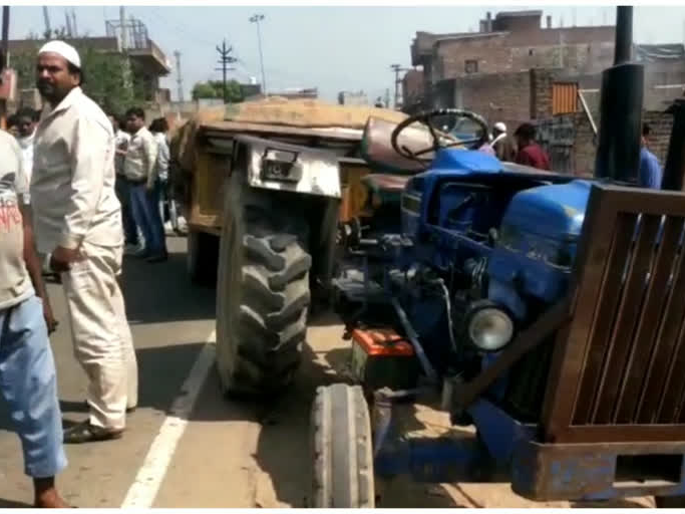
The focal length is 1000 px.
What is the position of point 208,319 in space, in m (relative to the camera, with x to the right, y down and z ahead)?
(-1.07, 0.50, 7.95)

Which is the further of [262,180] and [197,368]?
[197,368]

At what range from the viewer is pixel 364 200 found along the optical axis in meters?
6.60

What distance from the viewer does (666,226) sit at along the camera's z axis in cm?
284

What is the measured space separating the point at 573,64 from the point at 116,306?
45624mm

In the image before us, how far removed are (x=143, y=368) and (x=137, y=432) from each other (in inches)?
50.0

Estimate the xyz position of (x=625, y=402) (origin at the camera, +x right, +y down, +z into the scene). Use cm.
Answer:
(85, 44, 302)

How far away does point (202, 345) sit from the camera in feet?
23.3

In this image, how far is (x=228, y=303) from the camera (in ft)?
17.7

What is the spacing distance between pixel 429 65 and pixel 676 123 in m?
55.5

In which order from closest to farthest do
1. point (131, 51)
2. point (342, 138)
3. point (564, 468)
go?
point (564, 468)
point (342, 138)
point (131, 51)

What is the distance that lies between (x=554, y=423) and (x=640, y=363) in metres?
0.31

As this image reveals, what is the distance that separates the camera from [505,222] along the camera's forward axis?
3.57 meters

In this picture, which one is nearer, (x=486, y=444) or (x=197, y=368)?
(x=486, y=444)

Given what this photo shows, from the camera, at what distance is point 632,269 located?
9.40 ft

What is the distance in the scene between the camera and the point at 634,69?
12.9 feet

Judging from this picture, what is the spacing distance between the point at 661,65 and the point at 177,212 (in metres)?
19.7

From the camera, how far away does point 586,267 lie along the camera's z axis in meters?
2.83

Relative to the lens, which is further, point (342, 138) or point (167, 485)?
point (342, 138)

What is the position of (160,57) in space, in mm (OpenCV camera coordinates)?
(-10331, -11330, 56984)

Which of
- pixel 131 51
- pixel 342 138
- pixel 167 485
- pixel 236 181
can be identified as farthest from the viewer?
pixel 131 51

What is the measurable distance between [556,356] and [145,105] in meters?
42.9

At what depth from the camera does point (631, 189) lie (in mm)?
2856
